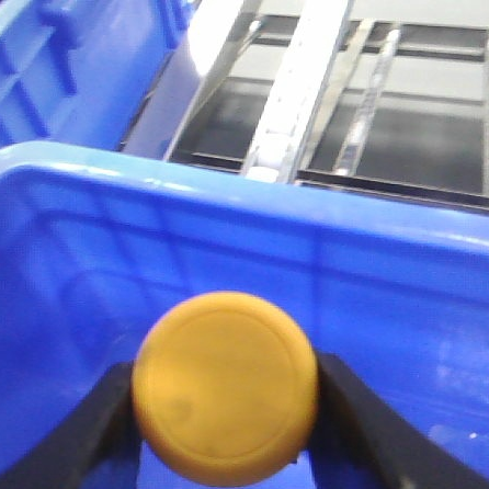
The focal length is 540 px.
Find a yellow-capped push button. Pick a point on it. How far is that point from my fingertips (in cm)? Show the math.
Where the fingertips would meet: at (224, 397), depth ≈ 11.7 cm
Yellow-capped push button: at (225, 373), depth ≈ 10.2 cm
Forward = object depth - fingertip depth = 10.2 - 11.7 = -1.5 cm
Right of the fingertips ≈ 0.0 cm
Down from the fingertips ≈ -0.9 cm
Total distance = √(forward² + right² + down²) = √((-1.5)² + 0.0² + (-0.9)²) = 1.7 cm
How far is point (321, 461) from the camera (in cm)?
8.2
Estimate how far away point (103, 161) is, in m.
0.207
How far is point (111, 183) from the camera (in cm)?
20.2
